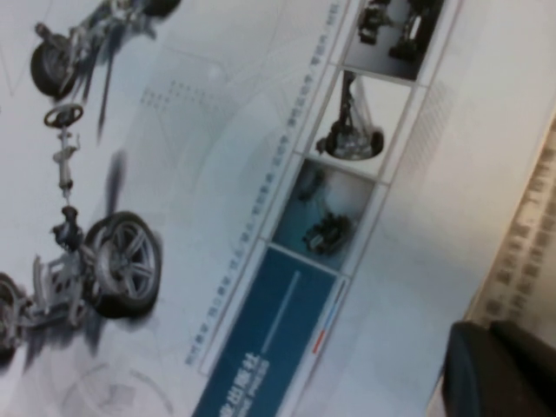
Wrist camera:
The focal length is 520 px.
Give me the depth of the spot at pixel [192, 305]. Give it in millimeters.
166 millimetres.
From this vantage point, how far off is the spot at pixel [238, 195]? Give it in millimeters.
166 millimetres.
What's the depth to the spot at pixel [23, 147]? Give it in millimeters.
200 millimetres.
